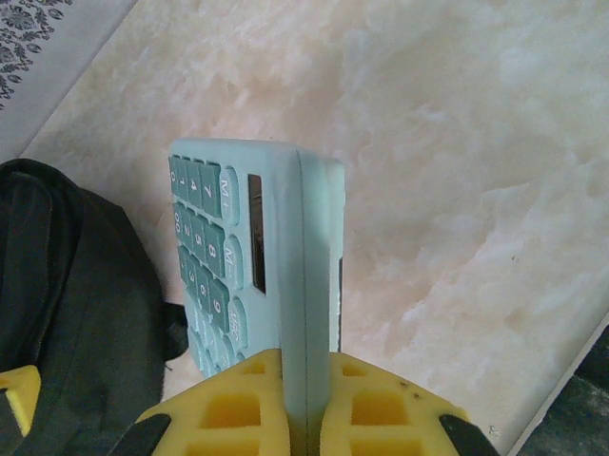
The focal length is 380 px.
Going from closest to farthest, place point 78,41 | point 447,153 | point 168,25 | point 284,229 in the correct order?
1. point 284,229
2. point 447,153
3. point 168,25
4. point 78,41

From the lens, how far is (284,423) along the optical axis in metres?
0.064

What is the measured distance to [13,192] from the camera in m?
0.359

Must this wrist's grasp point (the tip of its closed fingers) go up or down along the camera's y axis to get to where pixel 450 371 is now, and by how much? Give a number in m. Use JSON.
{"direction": "down", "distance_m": 0.041}

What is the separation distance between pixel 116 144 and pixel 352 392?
43.0 centimetres

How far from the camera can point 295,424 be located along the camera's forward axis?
0.067 meters

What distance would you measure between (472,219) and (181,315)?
9.47 inches

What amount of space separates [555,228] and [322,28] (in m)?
0.207

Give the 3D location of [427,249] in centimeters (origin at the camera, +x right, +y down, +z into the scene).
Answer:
(7.1, 1.0, 21.7)

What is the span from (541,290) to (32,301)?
0.323m

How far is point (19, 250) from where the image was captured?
0.302 metres

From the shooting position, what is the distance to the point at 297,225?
2.42 inches

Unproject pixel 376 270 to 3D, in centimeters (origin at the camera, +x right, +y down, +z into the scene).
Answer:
(4.5, 2.4, 23.3)

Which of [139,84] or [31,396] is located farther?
[139,84]

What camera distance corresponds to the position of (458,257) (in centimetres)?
20.7

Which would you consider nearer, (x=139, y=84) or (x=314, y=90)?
(x=314, y=90)

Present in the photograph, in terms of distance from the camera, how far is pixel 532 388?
7.18 inches

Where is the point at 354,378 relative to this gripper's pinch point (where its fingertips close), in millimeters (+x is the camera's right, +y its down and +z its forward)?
(10, -5, -17)

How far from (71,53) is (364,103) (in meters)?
0.448

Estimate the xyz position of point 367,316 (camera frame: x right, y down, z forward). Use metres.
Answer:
(0.039, 0.053, 0.234)

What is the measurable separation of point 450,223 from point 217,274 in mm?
139

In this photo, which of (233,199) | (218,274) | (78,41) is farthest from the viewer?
(78,41)

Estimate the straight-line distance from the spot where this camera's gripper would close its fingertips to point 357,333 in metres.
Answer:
0.150

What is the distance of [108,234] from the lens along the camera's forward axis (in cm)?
29.7

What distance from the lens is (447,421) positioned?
0.061 meters

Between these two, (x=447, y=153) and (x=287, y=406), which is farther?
(x=447, y=153)

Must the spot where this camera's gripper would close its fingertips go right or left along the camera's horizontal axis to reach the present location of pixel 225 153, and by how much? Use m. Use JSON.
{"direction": "left", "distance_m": 0.023}
